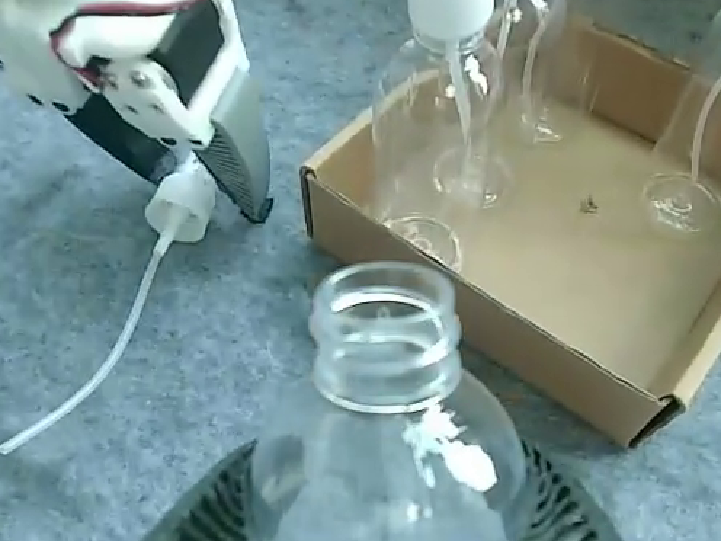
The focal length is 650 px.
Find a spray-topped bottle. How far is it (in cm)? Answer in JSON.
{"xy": [451, 19], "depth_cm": 16.7}
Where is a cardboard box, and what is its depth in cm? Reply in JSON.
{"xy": [615, 314], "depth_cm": 25.9}
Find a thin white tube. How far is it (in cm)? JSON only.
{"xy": [41, 426], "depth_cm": 21.9}
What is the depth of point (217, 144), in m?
0.218
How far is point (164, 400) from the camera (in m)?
0.227
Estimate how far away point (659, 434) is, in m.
0.234
